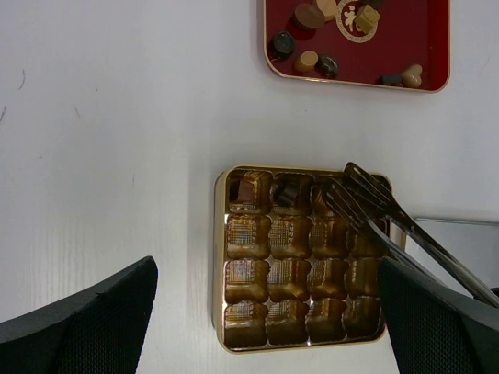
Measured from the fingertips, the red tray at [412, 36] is 0.426 m away.
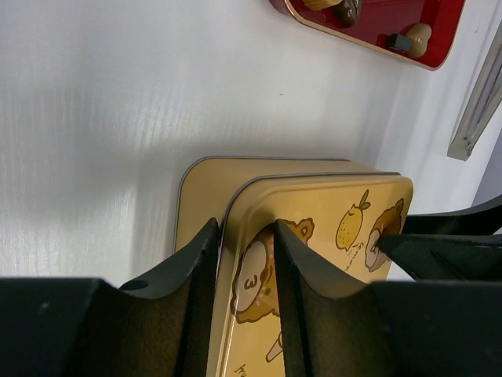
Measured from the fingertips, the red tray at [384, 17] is 0.214 m away.
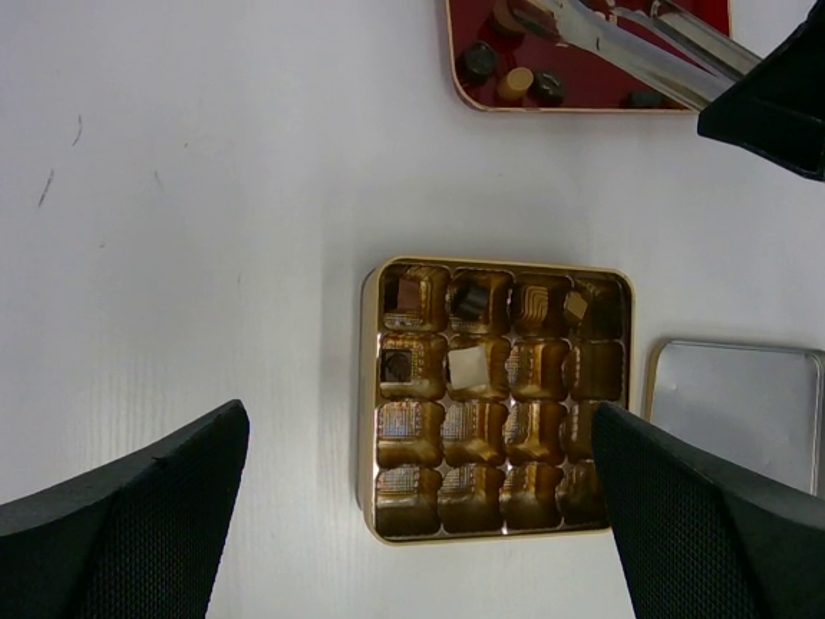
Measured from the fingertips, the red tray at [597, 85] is 0.385 m away.
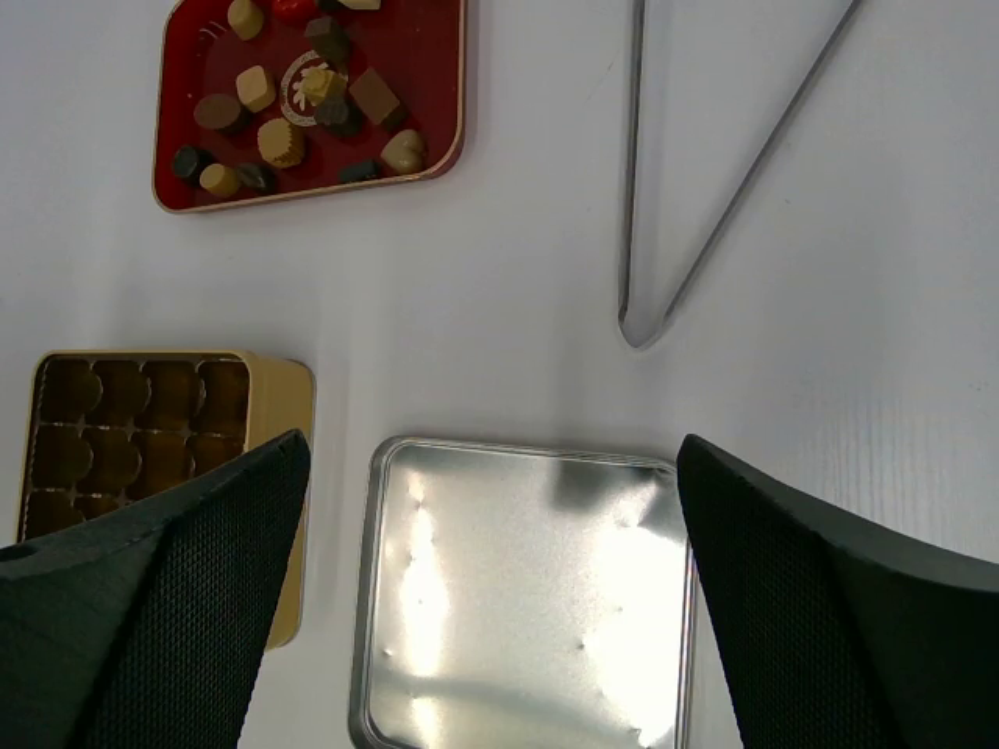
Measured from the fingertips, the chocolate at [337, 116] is 0.314 m away.
